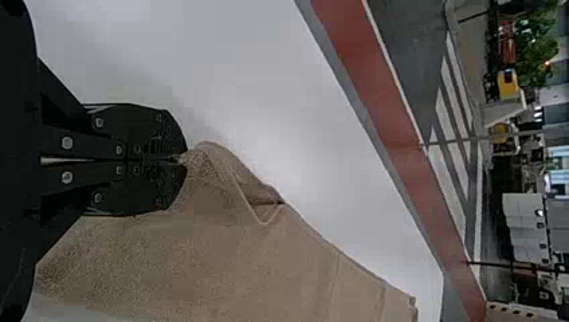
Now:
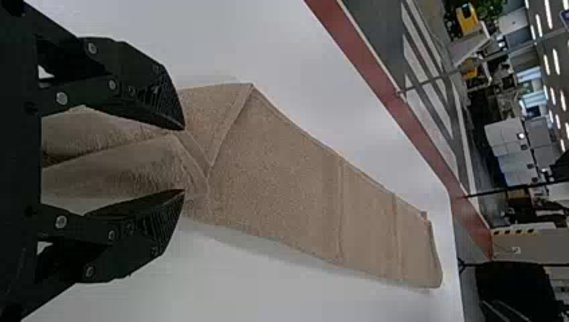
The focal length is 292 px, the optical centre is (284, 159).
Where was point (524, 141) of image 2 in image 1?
[541, 219]
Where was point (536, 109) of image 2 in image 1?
[561, 187]
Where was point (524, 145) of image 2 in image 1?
[540, 223]
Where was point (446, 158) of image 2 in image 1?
[455, 218]
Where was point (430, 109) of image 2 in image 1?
[450, 167]
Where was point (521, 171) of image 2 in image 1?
[532, 248]
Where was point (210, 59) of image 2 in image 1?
[235, 153]
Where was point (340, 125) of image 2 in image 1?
[346, 211]
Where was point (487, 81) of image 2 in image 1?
[515, 149]
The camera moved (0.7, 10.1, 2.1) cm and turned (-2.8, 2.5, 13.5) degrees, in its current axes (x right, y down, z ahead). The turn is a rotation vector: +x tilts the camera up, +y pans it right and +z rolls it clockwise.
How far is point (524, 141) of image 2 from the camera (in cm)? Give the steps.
Match in image 1: (541, 219)
Lens distortion: small
Corrected for the turn = (541, 219) rotated by (2.8, -2.5, -13.5) degrees = (523, 145)
Parallax in y = 145 − 141 = 4 px, too small to triangulate
Depth ≈ 683.3 cm
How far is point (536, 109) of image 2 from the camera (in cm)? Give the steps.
Match in image 1: (561, 187)
Lens distortion: small
Corrected for the turn = (561, 187) rotated by (2.8, -2.5, -13.5) degrees = (536, 111)
Parallax in y = 111 − 109 = 2 px, too small to triangulate
Depth ≈ 661.9 cm
